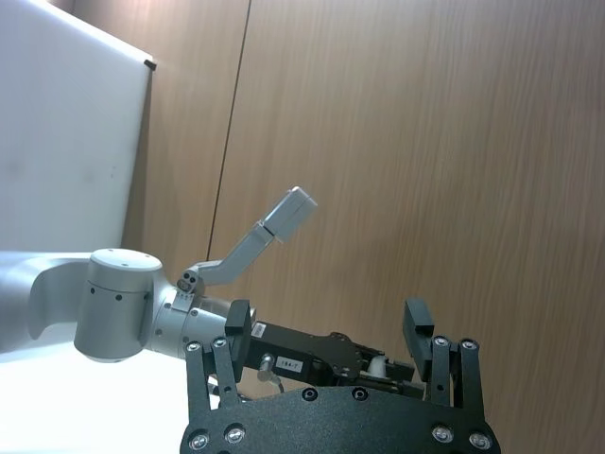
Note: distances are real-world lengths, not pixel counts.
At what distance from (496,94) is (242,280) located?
508 mm

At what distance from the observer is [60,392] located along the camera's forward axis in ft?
1.97

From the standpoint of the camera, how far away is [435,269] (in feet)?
1.60

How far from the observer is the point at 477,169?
465 mm

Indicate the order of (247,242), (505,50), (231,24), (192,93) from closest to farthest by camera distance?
(247,242), (505,50), (231,24), (192,93)

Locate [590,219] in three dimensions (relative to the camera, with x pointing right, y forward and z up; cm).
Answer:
(30.6, 39.3, 0.8)

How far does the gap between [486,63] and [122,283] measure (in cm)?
48.4

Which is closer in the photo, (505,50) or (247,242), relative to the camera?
(247,242)

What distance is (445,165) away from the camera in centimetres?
49.0

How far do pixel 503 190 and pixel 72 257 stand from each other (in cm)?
46.8

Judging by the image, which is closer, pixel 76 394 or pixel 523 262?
pixel 523 262

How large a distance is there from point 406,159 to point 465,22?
19.2 centimetres

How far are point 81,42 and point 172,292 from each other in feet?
2.60

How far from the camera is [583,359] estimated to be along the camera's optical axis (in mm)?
387

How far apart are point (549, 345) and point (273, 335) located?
313mm

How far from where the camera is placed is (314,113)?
627 mm

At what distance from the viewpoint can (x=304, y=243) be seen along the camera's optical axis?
0.62 m

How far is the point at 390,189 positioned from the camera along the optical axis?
1.752 ft

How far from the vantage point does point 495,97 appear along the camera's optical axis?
0.46 metres

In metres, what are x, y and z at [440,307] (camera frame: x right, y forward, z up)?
(0.176, 0.481, -0.105)

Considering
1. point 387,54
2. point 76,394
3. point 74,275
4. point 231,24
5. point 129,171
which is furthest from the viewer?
point 129,171

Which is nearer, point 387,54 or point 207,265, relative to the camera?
point 207,265

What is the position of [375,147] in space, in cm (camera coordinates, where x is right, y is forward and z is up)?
(10.7, 55.3, 11.9)
